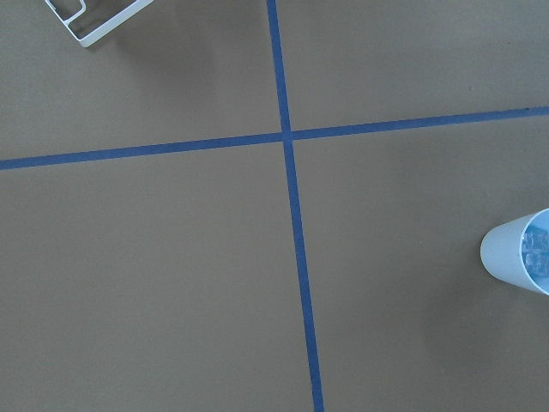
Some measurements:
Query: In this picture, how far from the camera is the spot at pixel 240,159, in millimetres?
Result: 417 millimetres
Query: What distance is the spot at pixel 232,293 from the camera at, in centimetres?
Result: 40.4 centimetres
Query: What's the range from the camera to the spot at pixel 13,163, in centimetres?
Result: 41.0 centimetres
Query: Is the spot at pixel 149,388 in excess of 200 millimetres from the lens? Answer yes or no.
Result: yes
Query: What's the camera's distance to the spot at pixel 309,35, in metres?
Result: 0.433 metres
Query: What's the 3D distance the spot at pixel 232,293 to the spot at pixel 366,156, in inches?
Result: 7.8 inches
